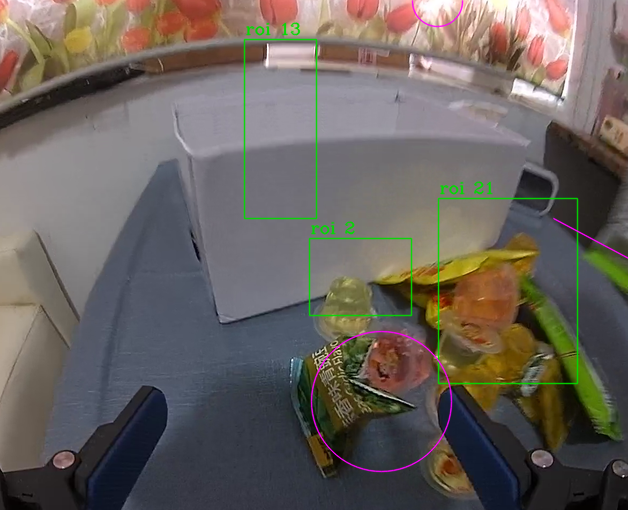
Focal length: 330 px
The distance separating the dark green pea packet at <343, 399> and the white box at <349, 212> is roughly 0.113 m.
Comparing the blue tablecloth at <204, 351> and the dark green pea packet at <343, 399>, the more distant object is the blue tablecloth.
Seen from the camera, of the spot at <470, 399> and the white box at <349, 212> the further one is the white box at <349, 212>.
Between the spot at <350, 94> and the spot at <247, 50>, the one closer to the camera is the spot at <350, 94>.
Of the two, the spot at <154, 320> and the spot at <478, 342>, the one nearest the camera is the spot at <478, 342>.
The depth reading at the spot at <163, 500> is 0.120 m.
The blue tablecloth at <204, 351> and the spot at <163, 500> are 0.100 m apart.
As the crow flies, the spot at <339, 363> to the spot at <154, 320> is 0.142 m.
